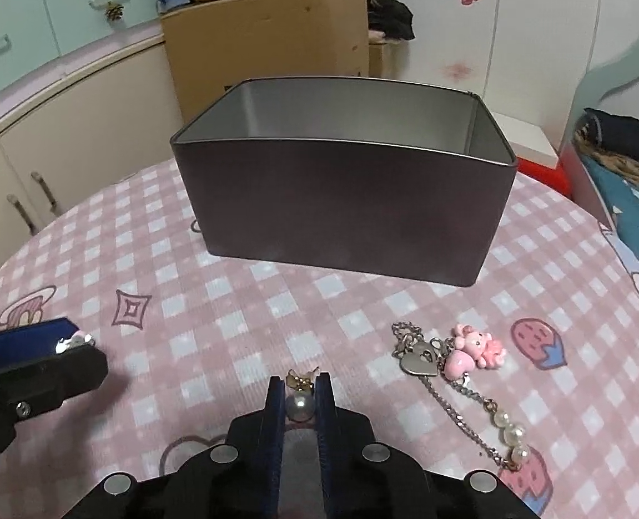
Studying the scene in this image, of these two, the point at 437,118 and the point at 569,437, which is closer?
the point at 569,437

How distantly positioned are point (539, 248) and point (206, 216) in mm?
190

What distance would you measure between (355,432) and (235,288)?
0.100 m

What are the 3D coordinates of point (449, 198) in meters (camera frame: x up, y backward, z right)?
(0.025, -0.127, 0.051)

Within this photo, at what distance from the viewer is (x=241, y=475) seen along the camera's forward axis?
0.220 ft

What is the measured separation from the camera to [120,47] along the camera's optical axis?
701 mm

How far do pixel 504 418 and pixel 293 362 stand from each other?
0.089 meters

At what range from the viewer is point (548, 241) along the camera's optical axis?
18.3cm

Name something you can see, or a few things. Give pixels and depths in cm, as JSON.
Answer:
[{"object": "gold bow", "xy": [301, 404], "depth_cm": 11.8}, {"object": "round table", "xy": [248, 315], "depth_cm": 15.2}]

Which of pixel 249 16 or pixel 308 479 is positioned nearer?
pixel 308 479

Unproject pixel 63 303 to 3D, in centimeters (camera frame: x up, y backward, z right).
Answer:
(-2.1, -16.1, -15.2)

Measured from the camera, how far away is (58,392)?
8.2cm

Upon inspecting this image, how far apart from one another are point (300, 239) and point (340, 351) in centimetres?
5.5

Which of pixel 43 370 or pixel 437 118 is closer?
pixel 43 370

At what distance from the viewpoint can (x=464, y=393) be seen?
12.1 centimetres

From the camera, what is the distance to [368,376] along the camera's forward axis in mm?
129

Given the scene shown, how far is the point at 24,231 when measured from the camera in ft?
1.644

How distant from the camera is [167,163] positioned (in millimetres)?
264
